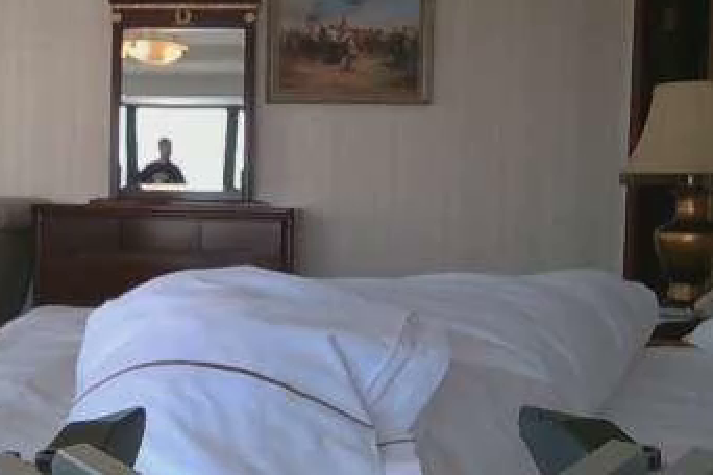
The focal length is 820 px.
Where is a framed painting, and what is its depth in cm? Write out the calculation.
Pixel: (349, 38)
Edge pixels: (267, 40), (432, 40)
Apparent size = 432 - 267 = 165 px
Real size ≈ 79.4 cm
Depth = focal length · real size / apparent size = 820 · 79.4 / 165 = 394.6 cm
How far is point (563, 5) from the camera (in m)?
3.901
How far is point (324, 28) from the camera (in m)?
3.978
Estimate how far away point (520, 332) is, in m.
1.144
